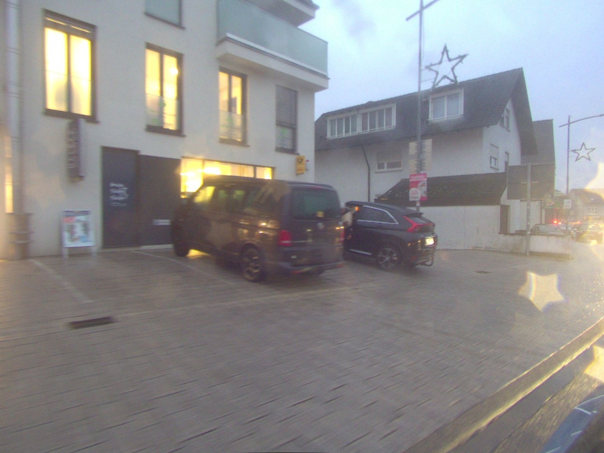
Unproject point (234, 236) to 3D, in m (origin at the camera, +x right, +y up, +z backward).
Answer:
(-1.38, -0.21, -7.56)

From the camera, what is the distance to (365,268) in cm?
947

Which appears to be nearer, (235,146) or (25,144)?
(25,144)

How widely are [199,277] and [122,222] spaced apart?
4591mm

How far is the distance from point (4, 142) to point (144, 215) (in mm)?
3601

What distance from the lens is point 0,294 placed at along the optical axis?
16.9 ft

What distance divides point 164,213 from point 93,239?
6.75 ft

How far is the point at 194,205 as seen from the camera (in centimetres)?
887

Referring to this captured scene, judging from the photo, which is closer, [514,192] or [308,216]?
[308,216]

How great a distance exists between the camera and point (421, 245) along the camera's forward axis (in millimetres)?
9522

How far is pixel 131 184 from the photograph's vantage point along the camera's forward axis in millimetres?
10503

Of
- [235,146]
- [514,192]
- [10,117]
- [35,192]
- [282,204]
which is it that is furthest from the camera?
[514,192]

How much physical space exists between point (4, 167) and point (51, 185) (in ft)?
3.29

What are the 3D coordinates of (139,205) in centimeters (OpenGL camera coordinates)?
(-472, 60, -1063)

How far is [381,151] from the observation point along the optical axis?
25.4 m

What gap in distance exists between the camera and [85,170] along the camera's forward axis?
373 inches

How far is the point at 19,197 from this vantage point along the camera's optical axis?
27.5 feet

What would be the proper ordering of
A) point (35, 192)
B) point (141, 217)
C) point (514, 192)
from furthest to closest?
point (514, 192) → point (141, 217) → point (35, 192)

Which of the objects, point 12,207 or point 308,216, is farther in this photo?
point 12,207

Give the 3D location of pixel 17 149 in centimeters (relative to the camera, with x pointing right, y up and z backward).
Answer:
(-634, 166, -806)

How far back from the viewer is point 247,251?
7.39 m

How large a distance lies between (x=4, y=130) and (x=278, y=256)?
23.2ft

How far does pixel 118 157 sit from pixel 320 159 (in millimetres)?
19845
